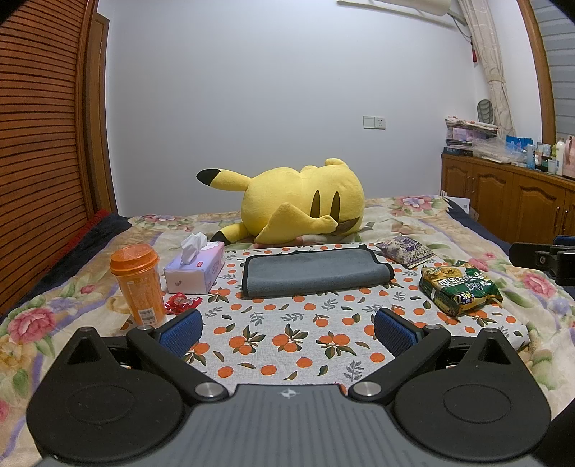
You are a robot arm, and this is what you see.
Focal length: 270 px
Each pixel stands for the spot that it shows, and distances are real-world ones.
Straight-line distance, the point at column 261, row 272 to the point at column 227, row 140: 1.43 m.
Between the point at column 249, row 59 and the point at column 261, row 272, the more distant from the lens is the point at column 249, row 59.
The camera is separated from the point at column 458, row 186 by 1.66 m.
